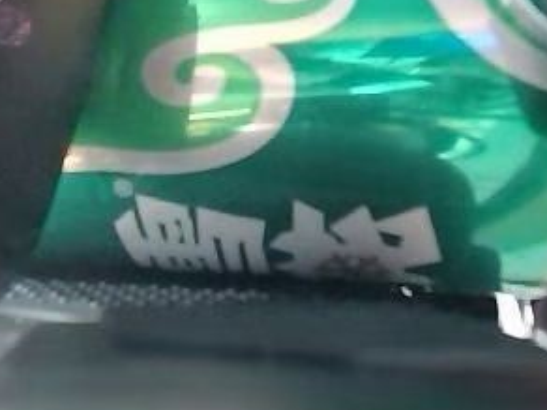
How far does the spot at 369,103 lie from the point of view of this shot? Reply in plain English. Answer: About 68 millimeters.
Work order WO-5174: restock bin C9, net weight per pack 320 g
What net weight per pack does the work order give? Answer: 320 g
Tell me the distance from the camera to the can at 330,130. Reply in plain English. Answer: That's 68 millimeters.
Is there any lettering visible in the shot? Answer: Yes, pale characters near the bottom
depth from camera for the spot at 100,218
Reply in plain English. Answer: It's 68 millimeters away.
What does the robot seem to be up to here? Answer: It seems to be handling or closing in on a shiny green printed package, though the exact task isn't clear.
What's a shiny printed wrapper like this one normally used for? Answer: Packaging a product, probably food or drink
